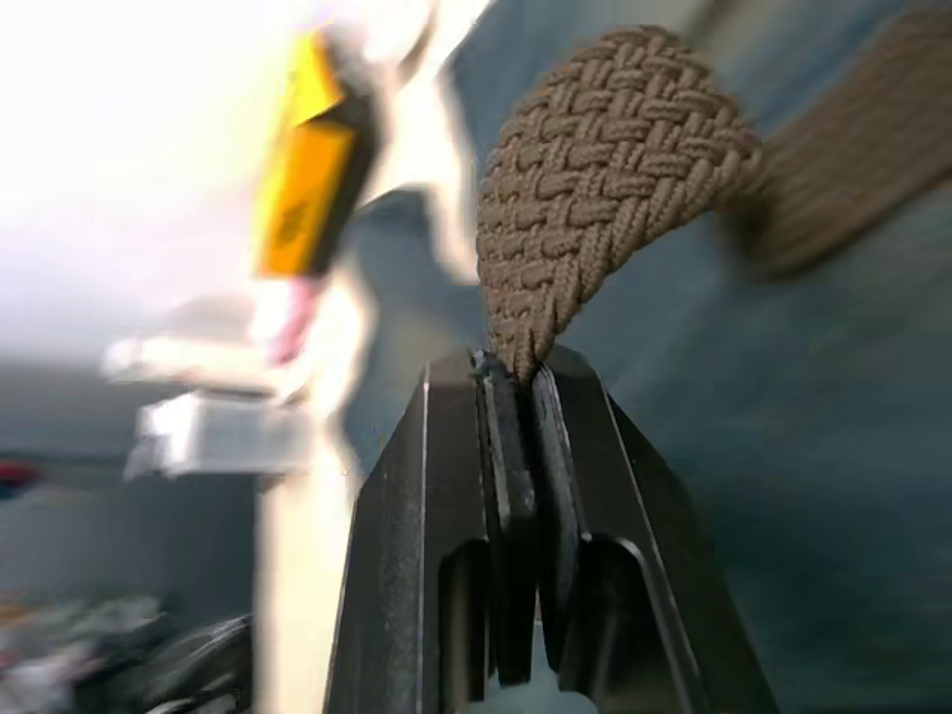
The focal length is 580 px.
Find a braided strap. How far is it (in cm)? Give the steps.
Pixel: (629, 145)
Edges: (481, 274), (713, 81)
Apparent span = √((713 - 481)² + (274 - 81)²) = 302 px
Real span ≈ 4.5 cm
Depth = focal length · real span / apparent span = 580 · 4.5 / 302 = 8.6 cm
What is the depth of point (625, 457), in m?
0.07
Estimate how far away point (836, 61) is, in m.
0.16
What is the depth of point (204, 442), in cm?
55.7
